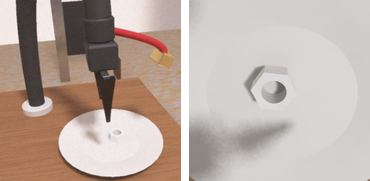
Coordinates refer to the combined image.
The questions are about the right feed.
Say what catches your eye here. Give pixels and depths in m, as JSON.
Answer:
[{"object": "plate", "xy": [327, 62], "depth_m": 0.189}, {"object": "nut", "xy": [271, 98], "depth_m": 0.194}]

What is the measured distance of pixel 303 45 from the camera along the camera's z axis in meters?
0.183

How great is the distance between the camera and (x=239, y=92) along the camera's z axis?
0.665 ft

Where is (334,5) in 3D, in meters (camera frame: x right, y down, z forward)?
(0.039, -0.061, 0.162)

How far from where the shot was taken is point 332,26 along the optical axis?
0.566 ft

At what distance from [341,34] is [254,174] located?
0.162m

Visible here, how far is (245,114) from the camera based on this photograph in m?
0.212

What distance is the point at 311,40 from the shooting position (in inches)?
7.13

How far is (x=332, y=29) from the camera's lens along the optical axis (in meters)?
0.174

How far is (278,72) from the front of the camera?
178 millimetres

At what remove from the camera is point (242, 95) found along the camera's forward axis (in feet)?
0.668

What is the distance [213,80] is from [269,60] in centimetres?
5.1

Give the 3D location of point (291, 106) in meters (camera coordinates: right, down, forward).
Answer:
(0.011, 0.014, 0.208)
